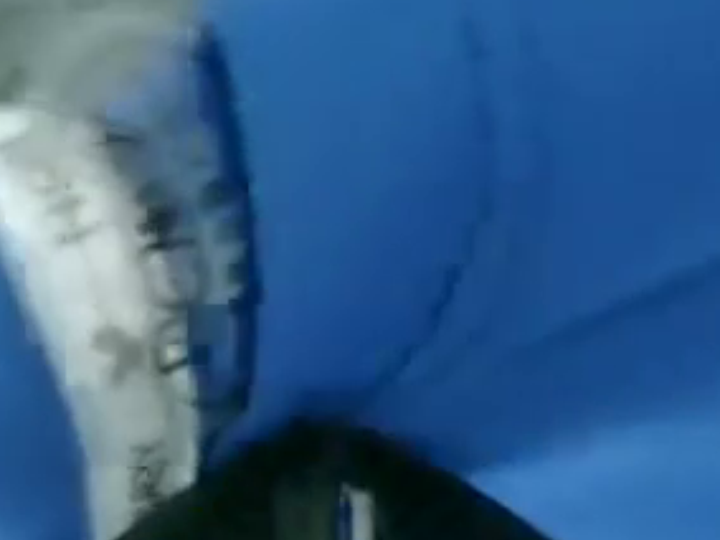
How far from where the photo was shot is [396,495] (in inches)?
4.43

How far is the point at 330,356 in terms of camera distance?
11.3cm

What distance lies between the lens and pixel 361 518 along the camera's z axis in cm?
11.3

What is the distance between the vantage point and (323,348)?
0.370 feet
